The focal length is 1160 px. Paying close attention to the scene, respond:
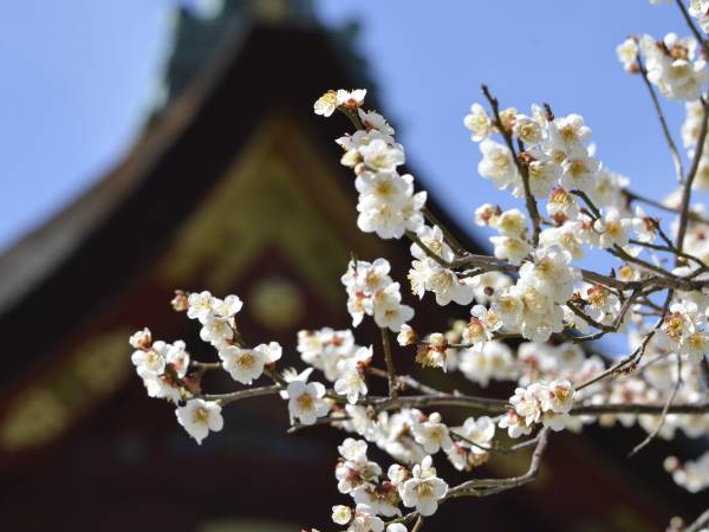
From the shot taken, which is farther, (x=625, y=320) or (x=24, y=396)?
(x=24, y=396)

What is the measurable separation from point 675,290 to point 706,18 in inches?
22.4

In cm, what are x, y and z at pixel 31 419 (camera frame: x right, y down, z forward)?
(-146, 69, 526)

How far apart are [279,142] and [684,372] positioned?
117 inches

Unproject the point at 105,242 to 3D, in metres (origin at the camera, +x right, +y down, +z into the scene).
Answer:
(-1.19, -0.11, 5.54)

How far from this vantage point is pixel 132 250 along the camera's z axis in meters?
5.53

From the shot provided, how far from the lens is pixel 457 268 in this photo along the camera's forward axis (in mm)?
2346

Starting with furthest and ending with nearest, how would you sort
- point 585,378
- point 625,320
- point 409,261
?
point 409,261 > point 585,378 > point 625,320

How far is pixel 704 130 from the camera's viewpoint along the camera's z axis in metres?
2.05

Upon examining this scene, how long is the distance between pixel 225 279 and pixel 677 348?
3.58m

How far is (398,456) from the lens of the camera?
261cm

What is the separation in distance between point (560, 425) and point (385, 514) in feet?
1.33

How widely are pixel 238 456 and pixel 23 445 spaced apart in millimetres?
989

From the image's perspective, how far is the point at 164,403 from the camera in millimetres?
5501

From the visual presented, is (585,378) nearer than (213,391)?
Yes

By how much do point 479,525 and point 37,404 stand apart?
7.12 ft

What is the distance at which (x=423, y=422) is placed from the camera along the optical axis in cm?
252

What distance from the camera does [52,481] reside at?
17.3 feet

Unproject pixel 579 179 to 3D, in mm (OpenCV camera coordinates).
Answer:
(458, -177, 2370)

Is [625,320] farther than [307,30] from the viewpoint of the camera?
No

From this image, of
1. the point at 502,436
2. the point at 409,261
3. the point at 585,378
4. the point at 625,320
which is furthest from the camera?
the point at 409,261

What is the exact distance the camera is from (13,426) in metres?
5.21

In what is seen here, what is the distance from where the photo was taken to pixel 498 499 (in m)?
5.69
